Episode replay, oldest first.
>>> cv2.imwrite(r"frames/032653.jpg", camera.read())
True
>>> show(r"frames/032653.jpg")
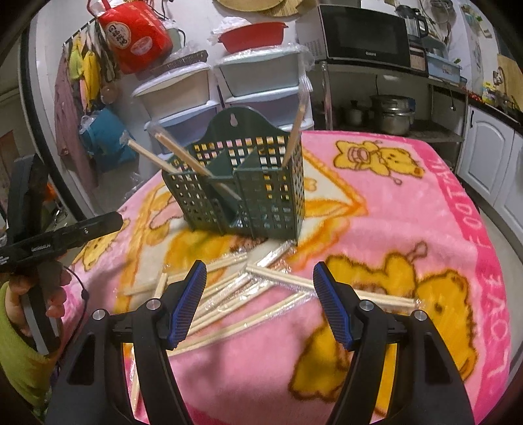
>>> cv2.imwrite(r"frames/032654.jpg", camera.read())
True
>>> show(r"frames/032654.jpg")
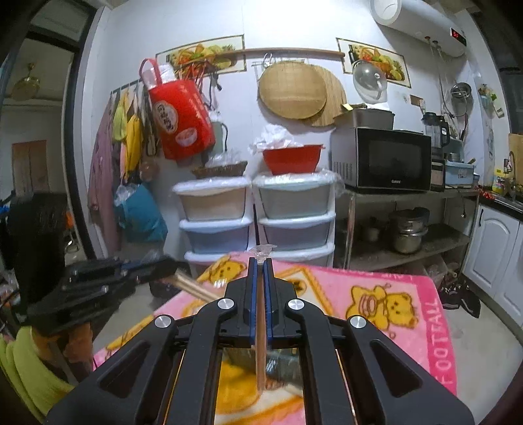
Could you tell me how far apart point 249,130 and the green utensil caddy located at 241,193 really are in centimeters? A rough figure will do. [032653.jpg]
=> Close to 9 centimetres.
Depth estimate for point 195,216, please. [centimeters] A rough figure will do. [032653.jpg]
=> That's 29 centimetres.
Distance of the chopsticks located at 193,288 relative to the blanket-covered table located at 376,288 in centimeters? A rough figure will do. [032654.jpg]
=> The distance is about 56 centimetres.
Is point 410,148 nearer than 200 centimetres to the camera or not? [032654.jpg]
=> yes
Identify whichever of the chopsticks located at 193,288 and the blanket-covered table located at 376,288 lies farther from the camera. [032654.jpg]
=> The blanket-covered table is farther.
